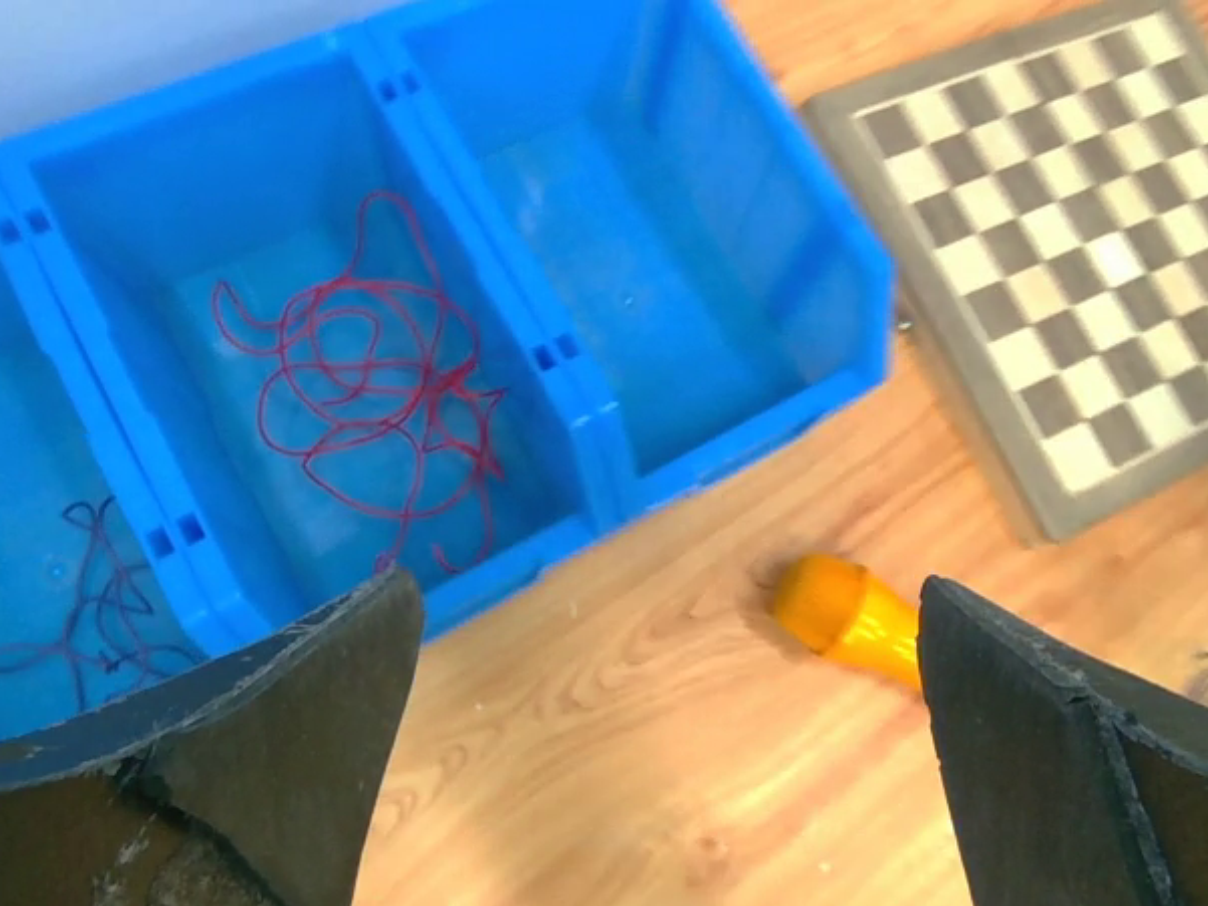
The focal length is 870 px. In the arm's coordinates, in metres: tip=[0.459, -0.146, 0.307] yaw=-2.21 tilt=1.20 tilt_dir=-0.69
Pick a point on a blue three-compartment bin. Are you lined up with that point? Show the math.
Blue three-compartment bin: pixel (666, 272)
Going straight down, the gripper lands at: (590, 703)
Offset right in the picture ≈ 0.033 m
Offset up in the picture ≈ 0.232 m
Picture right, in the arm's axes = (cos(yaw), sin(yaw)) = (cos(-2.21), sin(-2.21)) = (-0.597, -0.803)
Picture up, in the arm's axes = (-sin(yaw), cos(yaw)) = (0.803, -0.597)
Move = offset right × picture right + offset up × picture up = 0.033 × (-0.597, -0.803) + 0.232 × (0.803, -0.597) = (0.167, -0.165) m
Goal = tip + move = (0.459, -0.146) + (0.167, -0.165) = (0.626, -0.311) m
Length of the move = √(0.167² + (-0.165)²) = 0.235 m
Lined up (within 0.02 m)? 0.235 ≥ 0.02, so no
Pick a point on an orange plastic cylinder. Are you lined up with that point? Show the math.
Orange plastic cylinder: pixel (849, 617)
Going straight down, the gripper lands at: (590, 703)
Offset right in the picture ≈ 0.116 m
Offset up in the picture ≈ 0.038 m
Picture right, in the arm's axes = (cos(yaw), sin(yaw)) = (cos(-2.21), sin(-2.21)) = (-0.597, -0.803)
Picture up, in the arm's axes = (-sin(yaw), cos(yaw)) = (0.803, -0.597)
Move = offset right × picture right + offset up × picture up = 0.116 × (-0.597, -0.803) + 0.038 × (0.803, -0.597) = (-0.039, -0.116) m
Goal = tip + move = (0.459, -0.146) + (-0.039, -0.116) = (0.420, -0.262) m
Length of the move = √((-0.039)² + (-0.116)²) = 0.122 m
Lined up (within 0.02 m)? 0.122 ≥ 0.02, so no
